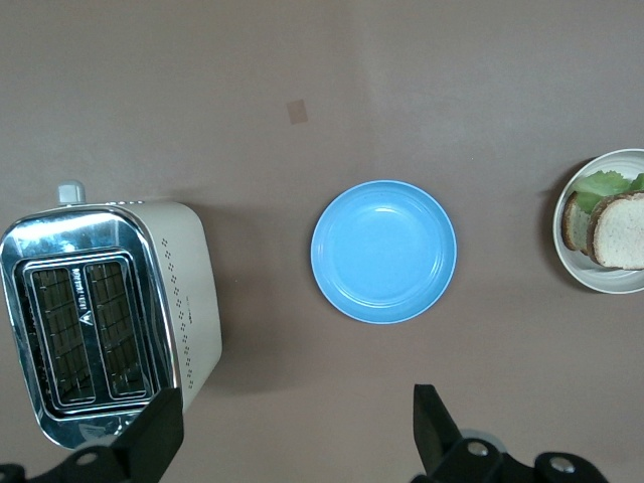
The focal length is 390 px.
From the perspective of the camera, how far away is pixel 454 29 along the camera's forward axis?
516 millimetres

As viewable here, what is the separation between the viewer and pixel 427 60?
521mm

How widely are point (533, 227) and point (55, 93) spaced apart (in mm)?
688

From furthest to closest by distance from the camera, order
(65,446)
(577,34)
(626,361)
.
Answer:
(626,361) > (577,34) > (65,446)

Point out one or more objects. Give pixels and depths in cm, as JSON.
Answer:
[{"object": "plate", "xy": [602, 280], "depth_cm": 54.9}]

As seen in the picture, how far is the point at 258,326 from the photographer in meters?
0.569

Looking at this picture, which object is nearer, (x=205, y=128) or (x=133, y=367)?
(x=133, y=367)

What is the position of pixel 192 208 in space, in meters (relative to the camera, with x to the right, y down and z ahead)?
(-0.186, -0.052, 0.546)

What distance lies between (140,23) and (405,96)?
36.6 cm

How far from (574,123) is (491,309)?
28.3 cm

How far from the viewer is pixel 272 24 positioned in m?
0.515

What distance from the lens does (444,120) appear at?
0.532m

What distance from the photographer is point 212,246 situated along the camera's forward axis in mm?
553

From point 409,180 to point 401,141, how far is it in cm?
5.4

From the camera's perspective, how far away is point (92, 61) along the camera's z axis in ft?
1.706

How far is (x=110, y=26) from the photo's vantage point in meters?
0.514

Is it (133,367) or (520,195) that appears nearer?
(133,367)

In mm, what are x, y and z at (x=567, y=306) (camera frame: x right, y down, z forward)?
(354, 89, 566)
